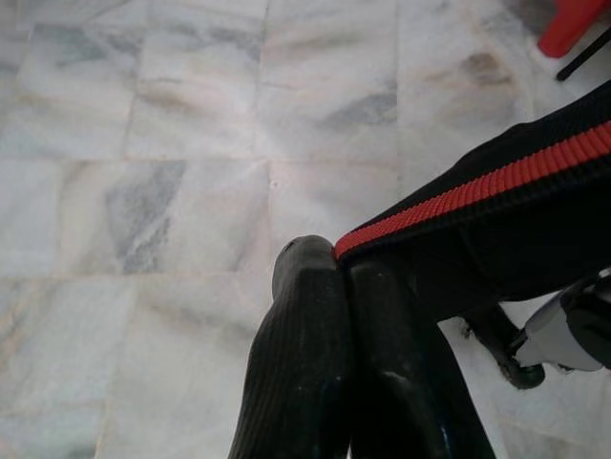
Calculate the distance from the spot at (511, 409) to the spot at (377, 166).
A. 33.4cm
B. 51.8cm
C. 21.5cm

B

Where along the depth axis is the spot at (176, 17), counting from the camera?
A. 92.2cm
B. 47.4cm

A

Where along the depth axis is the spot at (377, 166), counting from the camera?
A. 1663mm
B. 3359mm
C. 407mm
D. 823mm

D

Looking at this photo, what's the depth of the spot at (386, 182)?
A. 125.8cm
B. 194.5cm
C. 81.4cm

C

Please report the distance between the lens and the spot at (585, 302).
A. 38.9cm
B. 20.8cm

A

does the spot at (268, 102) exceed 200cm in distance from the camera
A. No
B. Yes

A

